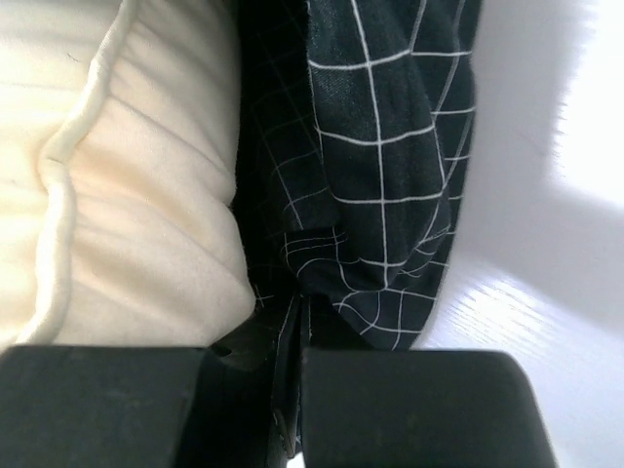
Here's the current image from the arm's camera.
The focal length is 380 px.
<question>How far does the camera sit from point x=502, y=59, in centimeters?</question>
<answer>13.7 centimeters</answer>
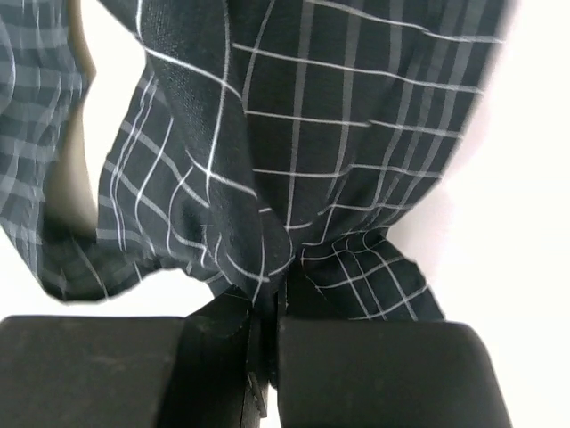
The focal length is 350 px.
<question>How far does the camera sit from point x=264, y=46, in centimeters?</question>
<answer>14.1 centimeters</answer>
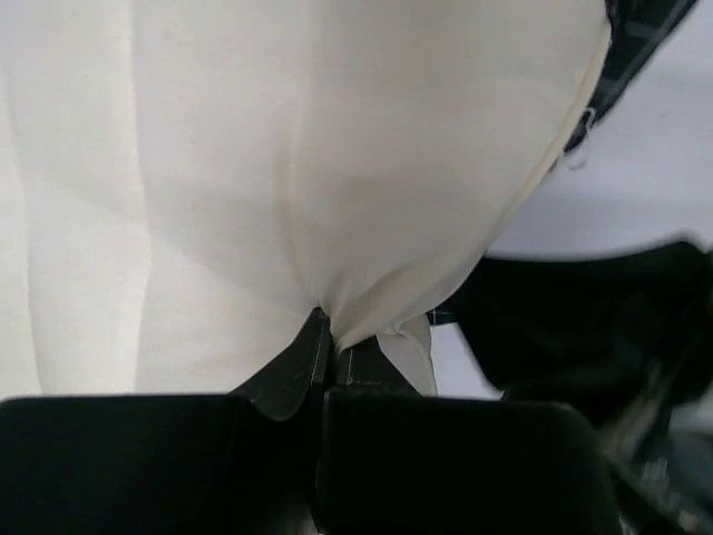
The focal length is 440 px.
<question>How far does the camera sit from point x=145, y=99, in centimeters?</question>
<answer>20.3 centimeters</answer>
